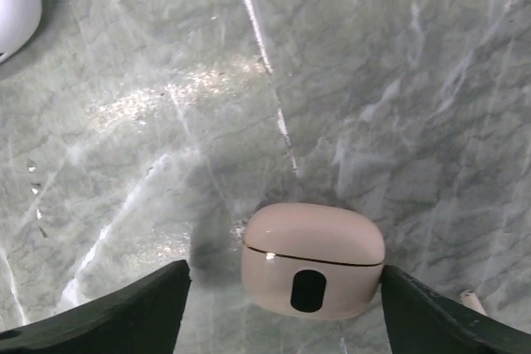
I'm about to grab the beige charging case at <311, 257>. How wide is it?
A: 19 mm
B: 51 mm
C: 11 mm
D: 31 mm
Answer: B
